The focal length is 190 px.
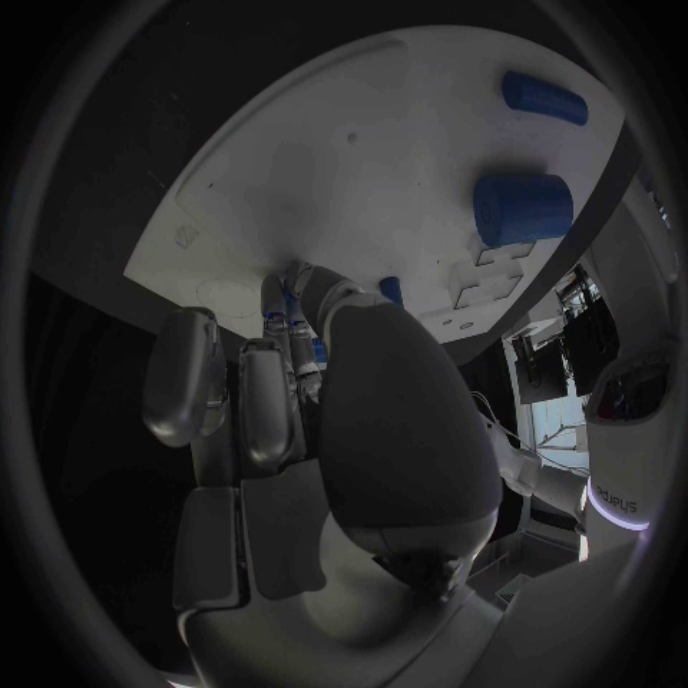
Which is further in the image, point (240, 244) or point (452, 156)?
point (240, 244)

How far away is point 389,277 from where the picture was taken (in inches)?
5.45

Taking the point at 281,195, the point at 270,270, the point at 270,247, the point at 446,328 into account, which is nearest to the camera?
the point at 281,195

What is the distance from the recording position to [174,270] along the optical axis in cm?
11.5

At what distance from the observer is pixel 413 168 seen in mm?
69

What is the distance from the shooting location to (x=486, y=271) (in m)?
0.133

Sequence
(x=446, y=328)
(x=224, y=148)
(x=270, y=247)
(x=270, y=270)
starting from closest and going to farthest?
(x=224, y=148), (x=270, y=247), (x=270, y=270), (x=446, y=328)

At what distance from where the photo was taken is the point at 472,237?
12.0cm

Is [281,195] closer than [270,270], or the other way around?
[281,195]

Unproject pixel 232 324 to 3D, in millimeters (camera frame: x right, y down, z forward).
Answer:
(-126, -18, 207)

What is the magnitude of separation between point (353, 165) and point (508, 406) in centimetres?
161.8

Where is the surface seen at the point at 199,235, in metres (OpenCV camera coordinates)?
(-0.091, -0.056, 0.098)

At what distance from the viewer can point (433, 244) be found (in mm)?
129

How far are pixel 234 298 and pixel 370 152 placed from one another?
0.502 ft

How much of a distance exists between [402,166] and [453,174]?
3.8cm

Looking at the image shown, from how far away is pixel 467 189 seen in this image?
8.7 centimetres

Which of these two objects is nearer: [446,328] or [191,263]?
[191,263]

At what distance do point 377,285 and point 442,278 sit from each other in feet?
0.243

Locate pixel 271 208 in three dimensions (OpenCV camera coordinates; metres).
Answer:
(-0.033, -0.052, 0.081)

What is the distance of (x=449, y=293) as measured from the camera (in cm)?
19.1

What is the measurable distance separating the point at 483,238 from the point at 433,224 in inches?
1.37

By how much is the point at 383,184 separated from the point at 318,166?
3.0 cm

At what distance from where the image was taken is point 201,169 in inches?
2.22
